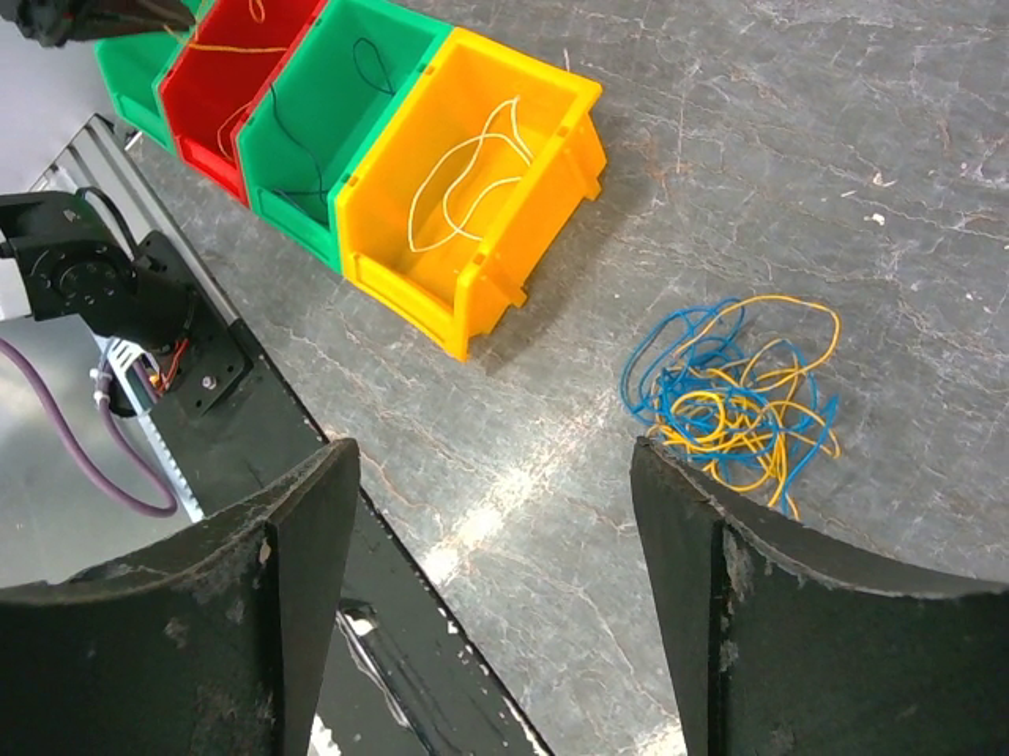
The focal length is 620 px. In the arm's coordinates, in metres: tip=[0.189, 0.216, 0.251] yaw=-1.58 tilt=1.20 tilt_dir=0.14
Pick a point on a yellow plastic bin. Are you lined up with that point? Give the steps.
Yellow plastic bin: pixel (502, 252)
Where the gripper would land if lowered straight down: (643, 517)
Offset right in the image ~ -0.063 m
Offset up in the image ~ 0.154 m
Image right, in the arm's axes = (cos(yaw), sin(yaw)) = (cos(-1.58), sin(-1.58)) = (-0.009, -1.000)
Image up, in the arm's axes = (-sin(yaw), cos(yaw)) = (1.000, -0.009)
Move = offset right * image right + offset up * image up = -0.063 * (-0.009, -1.000) + 0.154 * (1.000, -0.009) = (0.155, 0.062) m
Goal = tip + move = (0.189, 0.216) + (0.155, 0.062) = (0.344, 0.278) m
Length of the move = sqrt(0.155**2 + 0.062**2) = 0.167 m
Lined up (within 0.02 m)? 0.167 >= 0.02, so no
